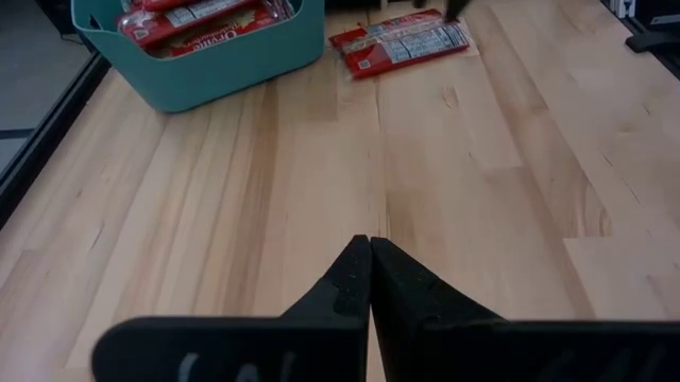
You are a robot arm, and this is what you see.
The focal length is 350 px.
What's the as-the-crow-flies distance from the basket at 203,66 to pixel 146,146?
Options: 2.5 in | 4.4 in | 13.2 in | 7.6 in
4.4 in
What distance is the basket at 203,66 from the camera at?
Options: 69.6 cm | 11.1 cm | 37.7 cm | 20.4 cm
37.7 cm
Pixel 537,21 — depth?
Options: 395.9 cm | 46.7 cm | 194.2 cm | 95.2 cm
46.7 cm
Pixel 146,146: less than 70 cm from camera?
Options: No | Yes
Yes
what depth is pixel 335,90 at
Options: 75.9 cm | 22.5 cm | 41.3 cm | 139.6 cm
41.3 cm
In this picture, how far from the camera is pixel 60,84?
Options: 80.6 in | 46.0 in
80.6 in
